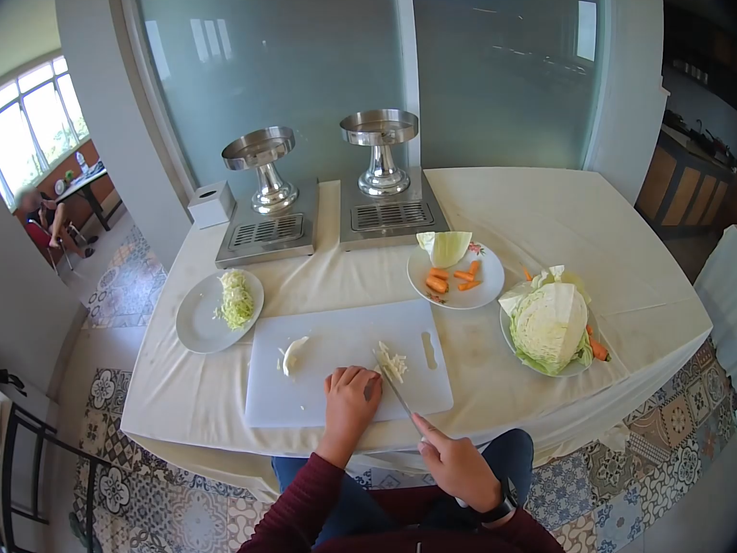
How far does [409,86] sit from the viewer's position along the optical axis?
2.674ft

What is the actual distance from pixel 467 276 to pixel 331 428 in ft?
1.303

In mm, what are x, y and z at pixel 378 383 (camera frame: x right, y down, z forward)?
(17, 172, 455)

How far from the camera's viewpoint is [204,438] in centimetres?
41.8

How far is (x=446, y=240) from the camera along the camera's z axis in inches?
25.41

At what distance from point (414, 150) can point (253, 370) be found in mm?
894

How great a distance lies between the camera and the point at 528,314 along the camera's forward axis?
1.478 feet

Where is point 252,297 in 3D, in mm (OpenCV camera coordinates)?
(-248, 45, 599)

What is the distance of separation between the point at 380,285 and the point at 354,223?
18.0 centimetres

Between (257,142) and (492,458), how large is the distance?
3.563 ft

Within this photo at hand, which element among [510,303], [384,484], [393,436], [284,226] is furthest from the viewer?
[384,484]

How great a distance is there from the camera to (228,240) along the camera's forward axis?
0.726 m

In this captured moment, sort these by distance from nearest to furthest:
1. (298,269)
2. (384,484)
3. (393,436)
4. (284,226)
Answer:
(393,436), (298,269), (284,226), (384,484)

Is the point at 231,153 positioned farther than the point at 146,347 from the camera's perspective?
Yes

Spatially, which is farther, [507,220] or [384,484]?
[384,484]

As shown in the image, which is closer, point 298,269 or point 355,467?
point 298,269

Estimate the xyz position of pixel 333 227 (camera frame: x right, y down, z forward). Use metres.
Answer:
(-0.090, -0.127, 0.756)

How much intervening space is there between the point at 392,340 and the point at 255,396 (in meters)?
0.265

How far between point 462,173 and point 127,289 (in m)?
2.453

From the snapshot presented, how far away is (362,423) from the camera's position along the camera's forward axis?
1.326 feet

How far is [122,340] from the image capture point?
1418 mm

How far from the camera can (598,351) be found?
0.410 m

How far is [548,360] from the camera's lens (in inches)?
16.15
